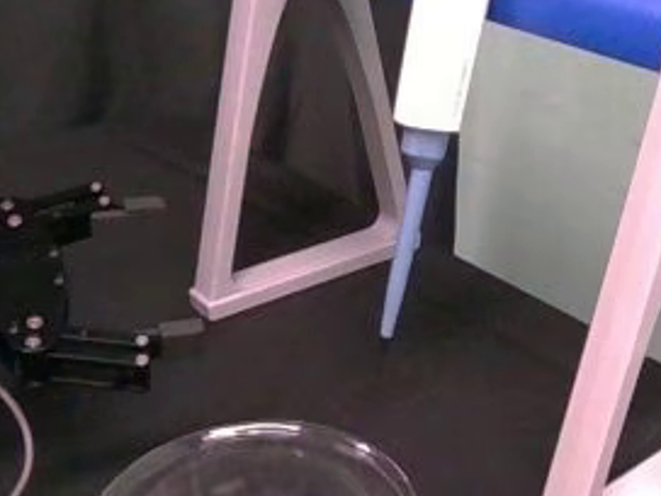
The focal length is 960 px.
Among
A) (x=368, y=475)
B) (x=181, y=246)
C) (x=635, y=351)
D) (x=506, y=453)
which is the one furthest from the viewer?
(x=181, y=246)

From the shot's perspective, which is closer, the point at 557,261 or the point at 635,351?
the point at 635,351

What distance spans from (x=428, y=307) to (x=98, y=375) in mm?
254

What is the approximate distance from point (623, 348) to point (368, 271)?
0.301 metres

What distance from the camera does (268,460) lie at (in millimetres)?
304

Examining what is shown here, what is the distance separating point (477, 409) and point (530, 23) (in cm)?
21.2

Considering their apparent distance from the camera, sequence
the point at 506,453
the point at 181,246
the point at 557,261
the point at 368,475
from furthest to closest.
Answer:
1. the point at 557,261
2. the point at 181,246
3. the point at 506,453
4. the point at 368,475

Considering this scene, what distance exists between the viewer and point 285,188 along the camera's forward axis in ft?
2.474

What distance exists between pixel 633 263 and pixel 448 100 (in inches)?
4.12

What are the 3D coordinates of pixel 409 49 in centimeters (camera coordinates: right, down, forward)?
(3.3, -8.0, 39.9)

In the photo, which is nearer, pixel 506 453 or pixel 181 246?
pixel 506 453

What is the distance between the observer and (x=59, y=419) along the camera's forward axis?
50.0 cm

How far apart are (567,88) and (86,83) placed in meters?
0.437

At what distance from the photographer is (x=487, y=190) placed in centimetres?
103.6

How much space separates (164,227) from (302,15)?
303 millimetres

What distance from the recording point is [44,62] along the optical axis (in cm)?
84.8

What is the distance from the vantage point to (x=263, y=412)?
19.95 inches

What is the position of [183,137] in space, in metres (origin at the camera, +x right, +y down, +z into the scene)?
(-0.125, -0.094, 0.854)

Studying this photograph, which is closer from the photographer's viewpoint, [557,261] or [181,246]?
[181,246]

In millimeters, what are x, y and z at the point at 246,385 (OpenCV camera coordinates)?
(-45, 76, 527)

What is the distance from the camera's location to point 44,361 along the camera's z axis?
387 mm

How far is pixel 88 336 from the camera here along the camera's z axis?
1.294 ft

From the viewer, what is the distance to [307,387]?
0.524 meters
